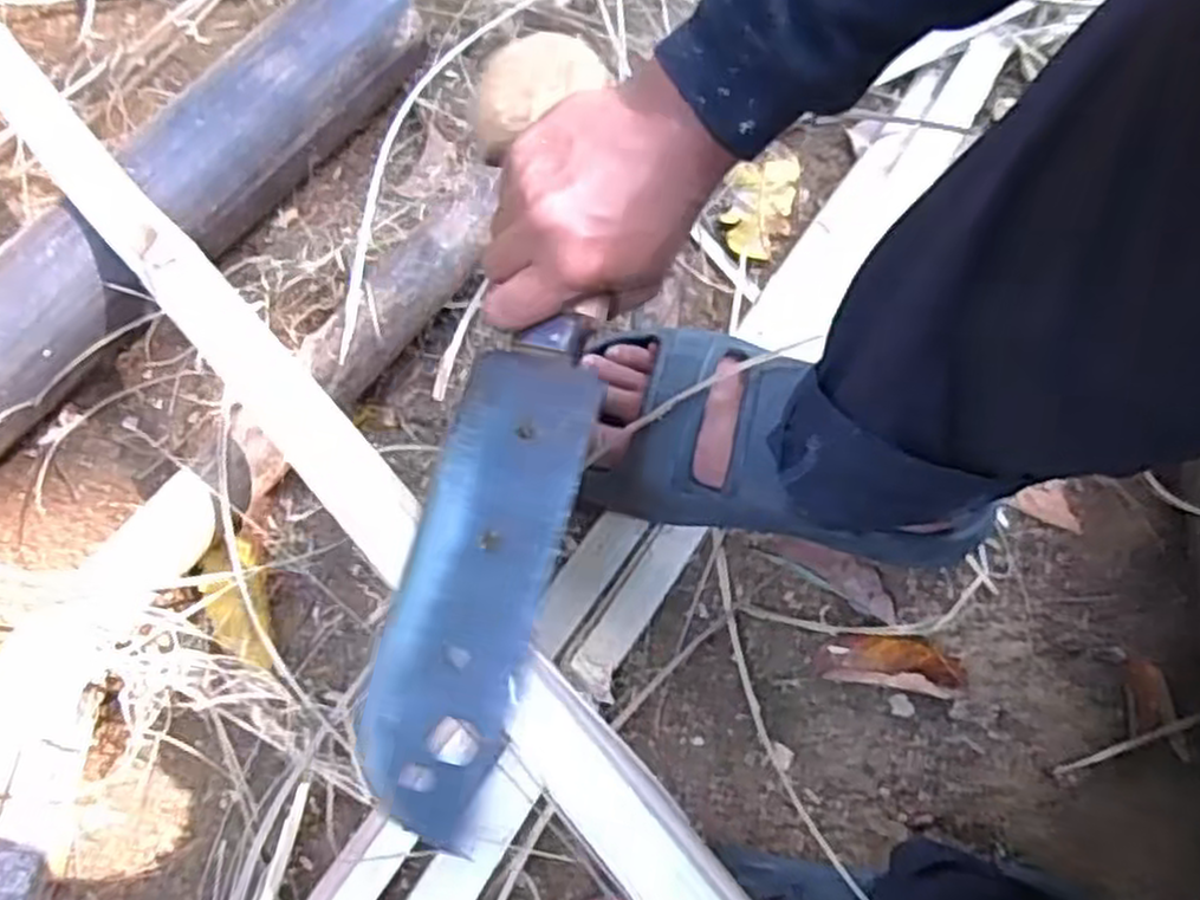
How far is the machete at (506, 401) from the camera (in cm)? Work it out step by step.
Endpoints: (579, 38), (423, 841)
True size: about 37.8 cm
Apparent size = sqrt((579 - 423)^2 + (841 - 38)^2) = 818 px
Focal length: about 900 px
Distance = focal length * true size / apparent size = 900 * 37.8 / 818 = 41.6 cm
